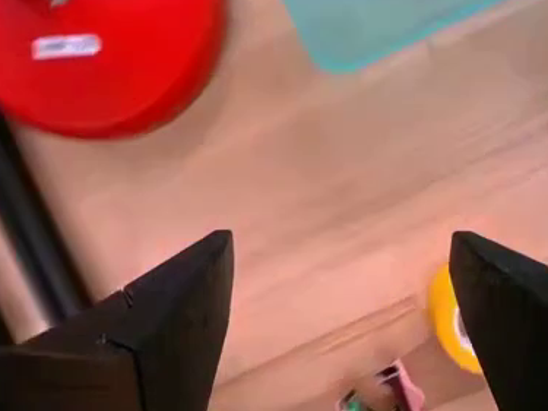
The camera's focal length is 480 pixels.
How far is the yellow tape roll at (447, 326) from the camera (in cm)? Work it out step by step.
True size ≈ 5.0 cm
Edges: (434, 278), (464, 369)
Apparent size = √((464 − 434)² + (369 − 278)²) = 96 px
Distance = focal length × true size / apparent size = 480 × 5.0 / 96 = 25.0 cm
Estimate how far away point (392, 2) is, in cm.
26.9
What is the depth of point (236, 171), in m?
0.276
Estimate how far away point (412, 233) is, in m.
0.275
